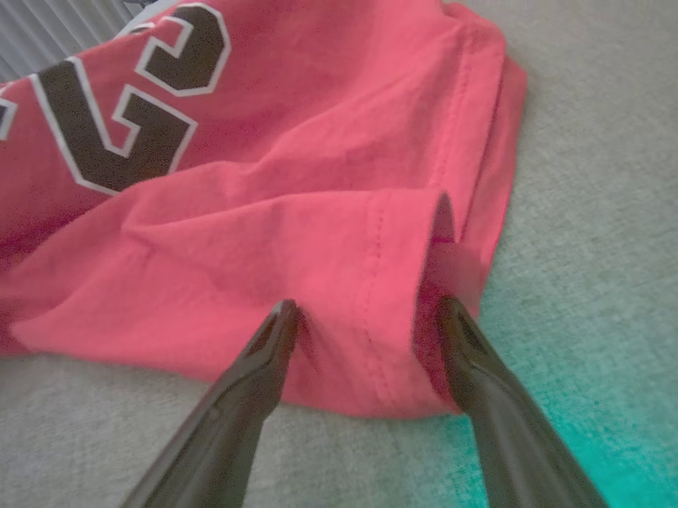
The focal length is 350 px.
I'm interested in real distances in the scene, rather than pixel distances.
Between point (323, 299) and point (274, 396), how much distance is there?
0.091 feet

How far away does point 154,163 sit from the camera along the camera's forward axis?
0.531 ft

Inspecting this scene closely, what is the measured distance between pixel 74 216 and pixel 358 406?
0.146m

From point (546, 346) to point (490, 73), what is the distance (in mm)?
107

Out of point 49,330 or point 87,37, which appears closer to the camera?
point 49,330

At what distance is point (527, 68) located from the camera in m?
0.158

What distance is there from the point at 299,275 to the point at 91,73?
0.127 metres

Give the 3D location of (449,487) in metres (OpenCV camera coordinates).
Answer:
(0.026, 0.056, 0.077)

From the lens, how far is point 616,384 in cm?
7.4

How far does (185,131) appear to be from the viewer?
165mm

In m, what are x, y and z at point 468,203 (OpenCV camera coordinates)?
(0.043, -0.016, 0.113)

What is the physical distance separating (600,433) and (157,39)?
20.1 centimetres

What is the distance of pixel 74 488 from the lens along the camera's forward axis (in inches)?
4.05

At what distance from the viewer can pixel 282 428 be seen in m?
0.095

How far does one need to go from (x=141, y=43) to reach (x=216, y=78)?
0.030 metres

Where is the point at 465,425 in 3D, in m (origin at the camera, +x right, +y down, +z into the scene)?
(0.032, 0.044, 0.084)

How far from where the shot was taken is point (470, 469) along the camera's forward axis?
0.078 m

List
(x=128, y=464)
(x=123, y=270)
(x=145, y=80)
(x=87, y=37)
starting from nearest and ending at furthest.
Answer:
(x=128, y=464) < (x=123, y=270) < (x=145, y=80) < (x=87, y=37)

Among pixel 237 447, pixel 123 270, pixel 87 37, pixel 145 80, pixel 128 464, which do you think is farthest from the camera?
pixel 87 37

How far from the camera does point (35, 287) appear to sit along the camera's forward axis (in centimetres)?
14.3

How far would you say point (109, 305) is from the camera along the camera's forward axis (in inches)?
4.90

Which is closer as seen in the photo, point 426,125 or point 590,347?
point 590,347

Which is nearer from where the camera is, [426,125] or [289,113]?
[426,125]
